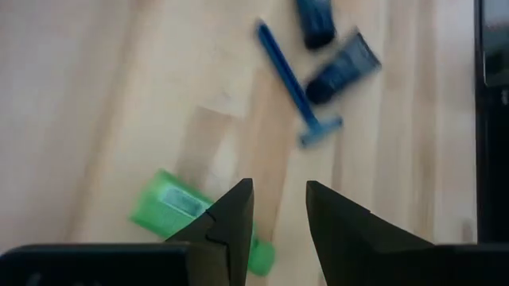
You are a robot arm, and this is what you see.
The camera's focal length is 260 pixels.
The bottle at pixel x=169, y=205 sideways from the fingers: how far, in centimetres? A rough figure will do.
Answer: Left by 6 cm.
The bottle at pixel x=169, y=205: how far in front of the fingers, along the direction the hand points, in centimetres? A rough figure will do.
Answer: Roughly 4 cm.
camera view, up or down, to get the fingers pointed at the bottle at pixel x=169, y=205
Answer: Down.
